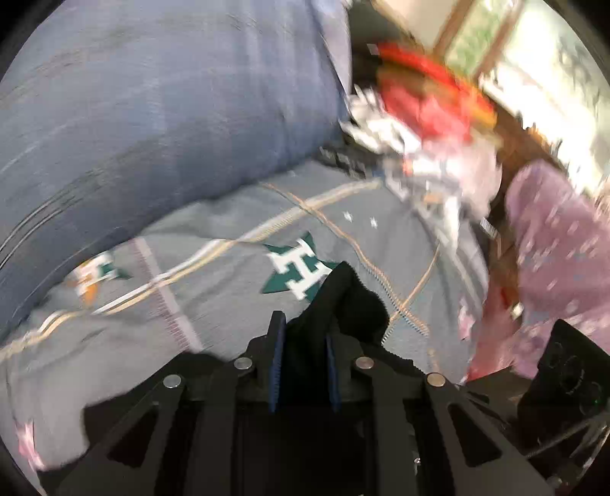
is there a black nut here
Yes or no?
No
Camera-to-grey bedspread at column 213, row 305 range? Give it in millimetres. Digits only.
217
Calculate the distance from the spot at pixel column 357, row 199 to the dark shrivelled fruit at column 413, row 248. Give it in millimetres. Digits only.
Not in view
Please determine how far apart the large blue plaid pillow at column 152, row 115 and the spot at pixel column 230, row 222 are. Give it in millimetres. Digits only.
175
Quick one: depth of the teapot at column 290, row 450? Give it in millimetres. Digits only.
Not found
Is the separation between the spot at pixel column 267, row 296 and the camera under 200mm? Yes or no?
No
